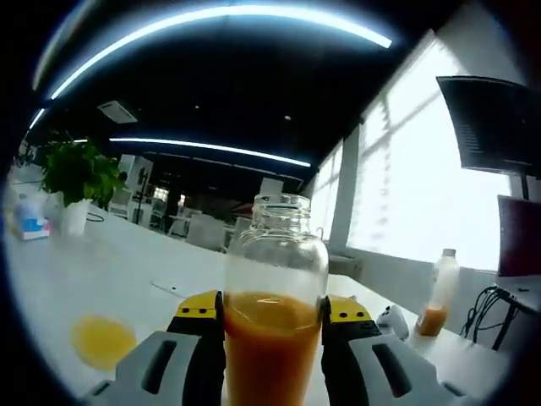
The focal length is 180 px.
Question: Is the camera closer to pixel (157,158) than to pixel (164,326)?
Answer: nope

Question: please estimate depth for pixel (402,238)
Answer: Close to 108.5 centimeters.

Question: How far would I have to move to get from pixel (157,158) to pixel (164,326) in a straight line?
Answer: Approximately 562.0 centimeters.

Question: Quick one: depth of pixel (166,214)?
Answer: Depth: 404.2 centimeters.

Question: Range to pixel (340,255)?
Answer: I'd estimate 206.2 centimeters.

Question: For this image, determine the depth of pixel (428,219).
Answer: 86.2 centimeters.

